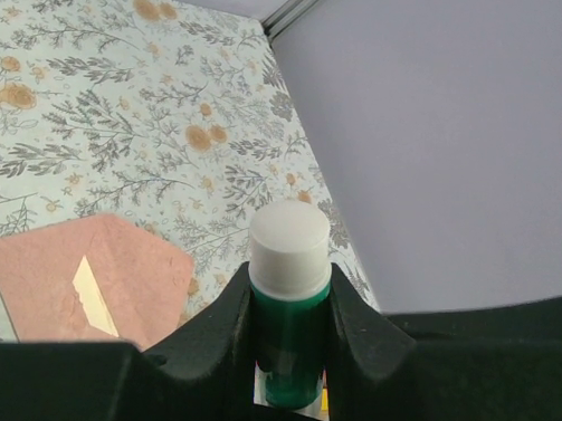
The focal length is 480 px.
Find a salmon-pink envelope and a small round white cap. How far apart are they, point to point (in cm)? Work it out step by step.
Salmon-pink envelope: pixel (91, 276), depth ≈ 47.3 cm
Small round white cap: pixel (291, 268), depth ≈ 10.4 cm
Offset across the image ≈ 21.3 cm
Depth offset = 47.3 - 10.4 = 36.9 cm
Distance = sqrt(offset across the image^2 + depth offset^2) = sqrt(21.3^2 + 36.9^2) = 42.6 cm
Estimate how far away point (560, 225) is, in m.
0.695
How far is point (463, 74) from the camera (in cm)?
74.2
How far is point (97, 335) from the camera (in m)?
0.457
